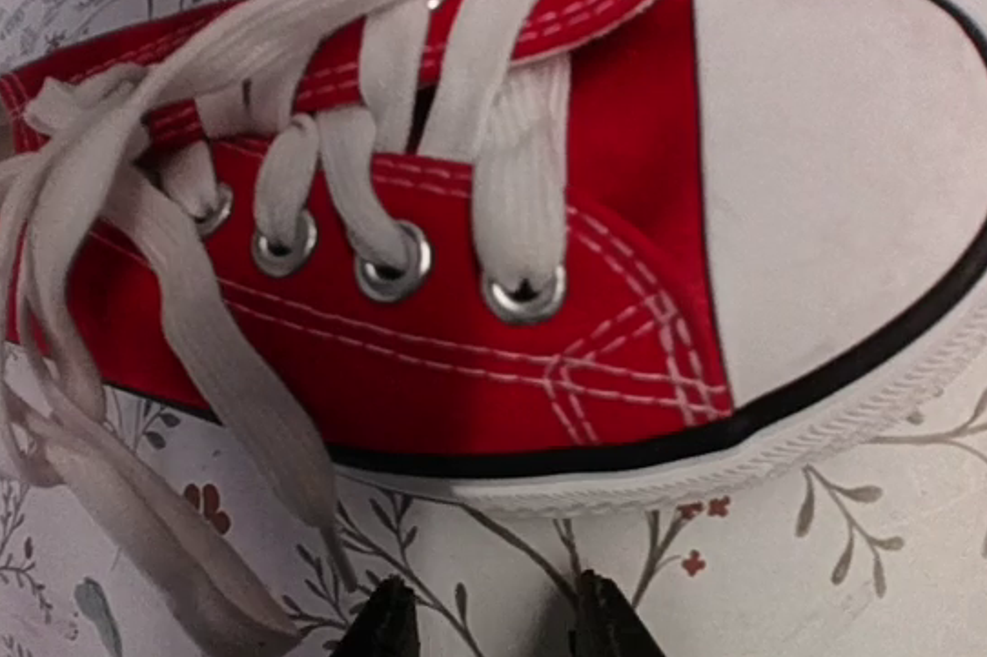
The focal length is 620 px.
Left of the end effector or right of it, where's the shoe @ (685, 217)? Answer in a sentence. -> Aligning the TCP with the shoe @ (685, 217) requires a shift to the right.
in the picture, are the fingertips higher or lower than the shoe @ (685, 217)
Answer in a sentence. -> The fingertips are lower in the picture.
